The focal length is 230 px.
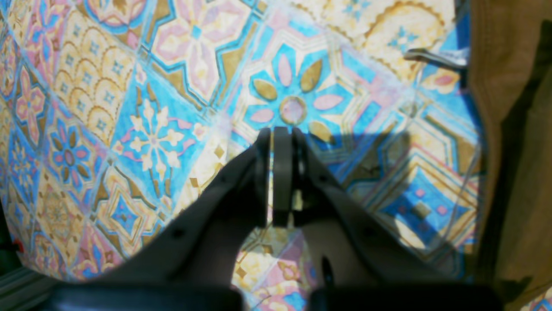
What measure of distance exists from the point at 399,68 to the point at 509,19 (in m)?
0.043

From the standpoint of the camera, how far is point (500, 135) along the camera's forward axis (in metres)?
0.104

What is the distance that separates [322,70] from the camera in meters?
0.132

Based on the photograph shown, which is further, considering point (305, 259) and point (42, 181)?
point (42, 181)

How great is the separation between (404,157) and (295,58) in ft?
0.269

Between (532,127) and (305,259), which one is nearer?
(532,127)

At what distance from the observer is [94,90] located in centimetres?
20.8

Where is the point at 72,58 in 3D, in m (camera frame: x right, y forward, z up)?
(-0.190, 0.212, 0.091)

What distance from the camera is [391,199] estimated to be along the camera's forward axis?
13.0 cm

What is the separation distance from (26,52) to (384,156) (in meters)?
0.358

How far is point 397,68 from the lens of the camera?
0.118 meters

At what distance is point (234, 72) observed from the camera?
153 mm

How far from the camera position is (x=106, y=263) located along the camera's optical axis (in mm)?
248

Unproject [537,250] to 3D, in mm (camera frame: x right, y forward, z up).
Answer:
(114, 102, -41)

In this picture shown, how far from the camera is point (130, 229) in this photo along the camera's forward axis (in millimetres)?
224

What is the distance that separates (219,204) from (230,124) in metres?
0.096

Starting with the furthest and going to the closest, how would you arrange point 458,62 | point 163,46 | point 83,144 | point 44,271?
point 44,271, point 83,144, point 163,46, point 458,62

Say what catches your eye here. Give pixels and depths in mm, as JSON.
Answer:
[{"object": "patterned table", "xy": [151, 129], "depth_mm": 191}, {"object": "shirt", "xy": [509, 129], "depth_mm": 103}]
